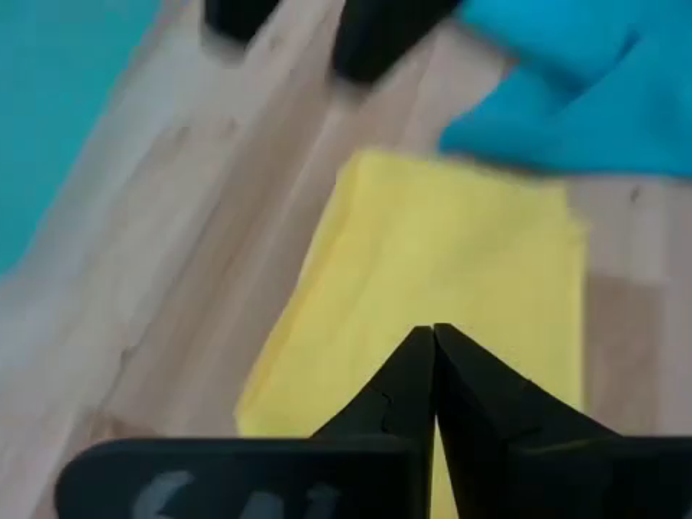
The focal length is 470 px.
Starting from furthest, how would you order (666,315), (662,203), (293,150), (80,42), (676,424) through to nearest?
(80,42)
(293,150)
(662,203)
(666,315)
(676,424)

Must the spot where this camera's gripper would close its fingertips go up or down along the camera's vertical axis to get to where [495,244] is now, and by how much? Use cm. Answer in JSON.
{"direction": "up", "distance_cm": 2.7}

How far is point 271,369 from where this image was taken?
0.191m

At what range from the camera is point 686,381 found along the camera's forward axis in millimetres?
169

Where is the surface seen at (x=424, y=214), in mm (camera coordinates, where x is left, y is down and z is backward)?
(-37, -21, -213)

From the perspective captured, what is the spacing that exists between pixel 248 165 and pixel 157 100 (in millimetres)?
85

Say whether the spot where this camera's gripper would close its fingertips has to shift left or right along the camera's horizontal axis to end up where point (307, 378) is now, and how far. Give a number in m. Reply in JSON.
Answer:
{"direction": "left", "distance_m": 0.035}

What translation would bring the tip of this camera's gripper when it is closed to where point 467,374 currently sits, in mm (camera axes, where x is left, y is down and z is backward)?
(-1, -1, 32)

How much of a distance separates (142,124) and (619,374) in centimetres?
27.9

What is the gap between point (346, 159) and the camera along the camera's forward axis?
0.249 meters

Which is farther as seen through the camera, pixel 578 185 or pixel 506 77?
pixel 506 77

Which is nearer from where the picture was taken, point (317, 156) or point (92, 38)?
point (317, 156)

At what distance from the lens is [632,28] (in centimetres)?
27.1

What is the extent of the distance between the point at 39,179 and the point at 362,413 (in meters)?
0.270

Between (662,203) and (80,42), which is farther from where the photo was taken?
(80,42)

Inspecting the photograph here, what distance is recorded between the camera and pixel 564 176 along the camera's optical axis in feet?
0.742

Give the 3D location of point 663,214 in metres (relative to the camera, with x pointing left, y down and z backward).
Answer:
(-0.151, -0.022, -0.208)

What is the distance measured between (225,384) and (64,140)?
18.5cm

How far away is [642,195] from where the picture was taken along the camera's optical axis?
215 millimetres

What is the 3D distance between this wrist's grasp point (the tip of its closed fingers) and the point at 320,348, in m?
0.091

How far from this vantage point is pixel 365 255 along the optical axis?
0.684 feet

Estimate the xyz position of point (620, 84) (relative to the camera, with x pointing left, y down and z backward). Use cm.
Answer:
(-15.2, -9.7, -24.6)

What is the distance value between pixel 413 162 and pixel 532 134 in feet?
0.219

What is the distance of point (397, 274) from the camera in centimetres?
20.2

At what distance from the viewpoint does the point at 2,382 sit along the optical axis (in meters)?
0.208

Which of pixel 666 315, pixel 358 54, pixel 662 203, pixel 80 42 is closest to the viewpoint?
pixel 358 54

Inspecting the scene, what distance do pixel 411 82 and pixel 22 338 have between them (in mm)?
236
